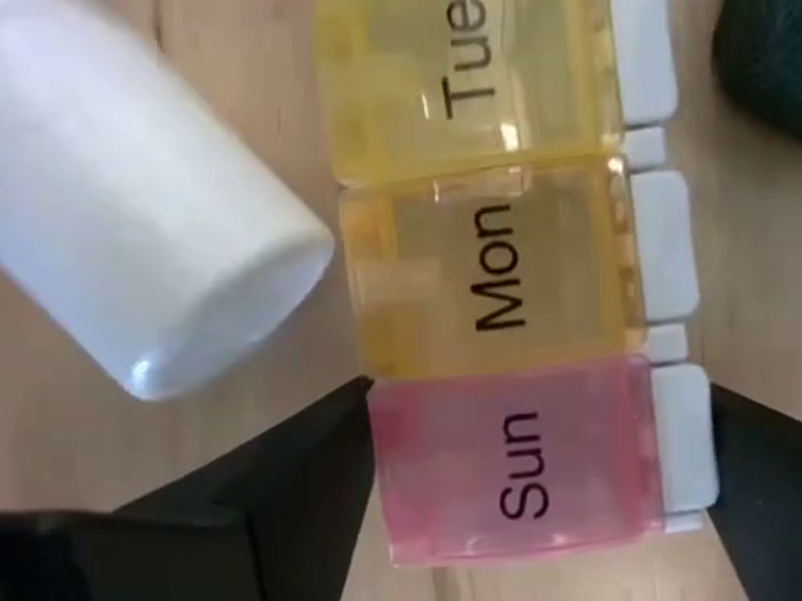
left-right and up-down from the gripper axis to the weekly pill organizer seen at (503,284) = left by 0.007 m; up by 0.030 m
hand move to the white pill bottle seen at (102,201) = left by 0.068 m; up by 0.043 m; back by 0.015 m
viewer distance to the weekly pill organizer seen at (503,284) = 0.085 m
